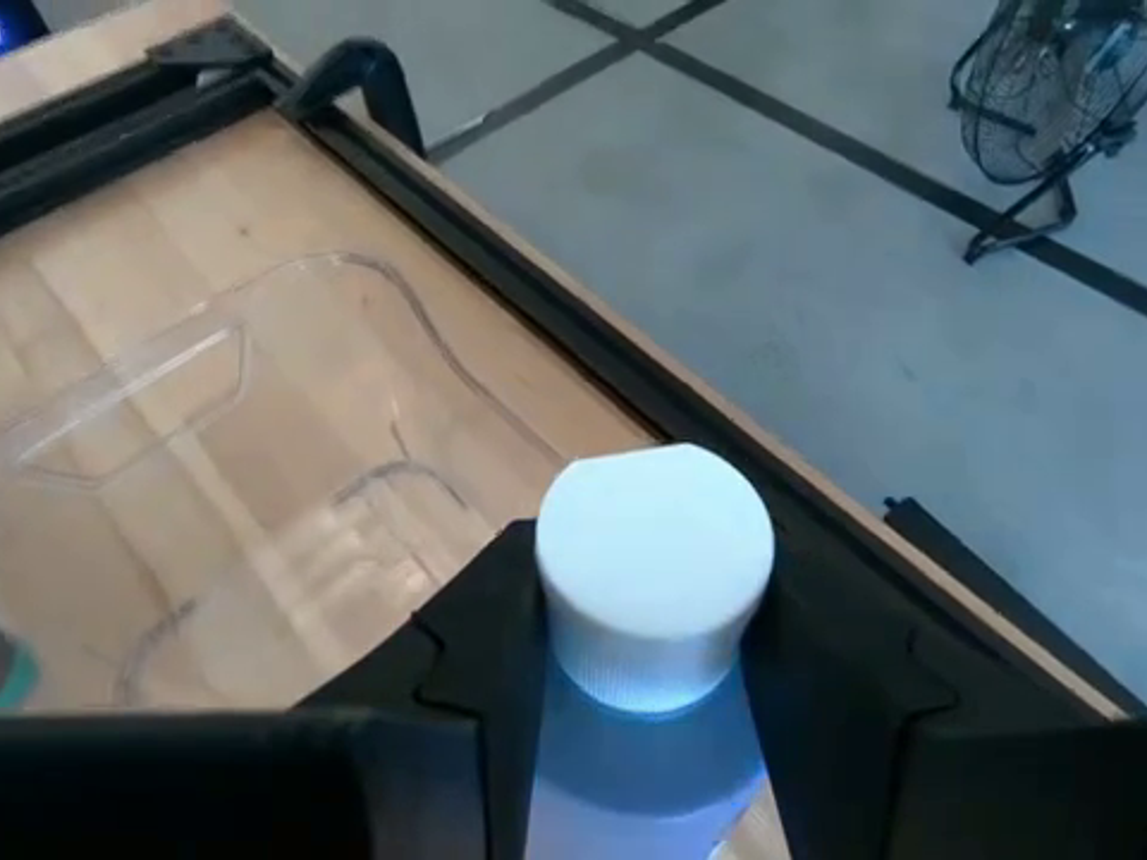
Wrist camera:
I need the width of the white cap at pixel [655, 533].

I'd estimate 2.5 cm.

